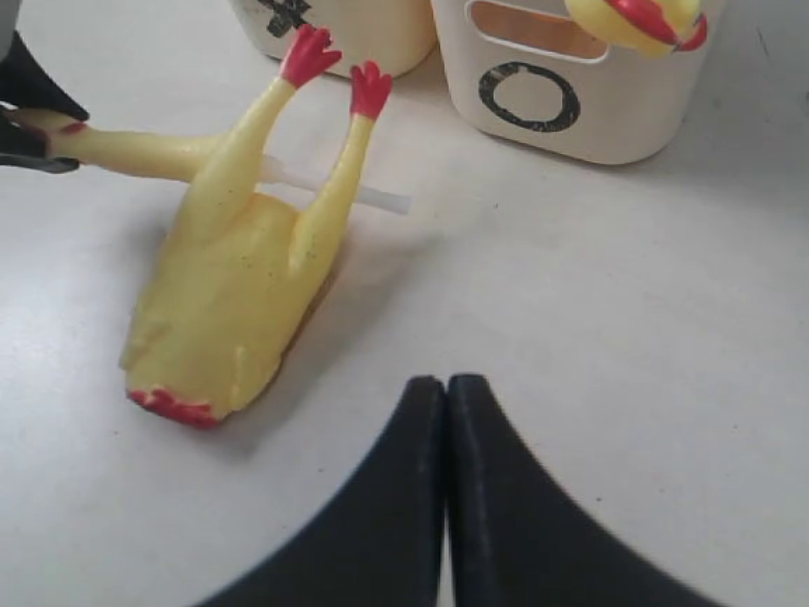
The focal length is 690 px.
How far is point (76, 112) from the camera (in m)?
0.366
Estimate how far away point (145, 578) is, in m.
0.337
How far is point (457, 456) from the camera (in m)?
0.092
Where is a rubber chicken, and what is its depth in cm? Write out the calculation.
Location: (244, 262)
Endpoints: (158, 413), (262, 94)
Size in the image = sqrt((262 - 158)^2 + (413 - 94)^2) = 336 px
Actual size ≈ 16.0 cm
Depth = focal length * actual size / size in the image = 690 * 16.0 / 336 = 32.9 cm
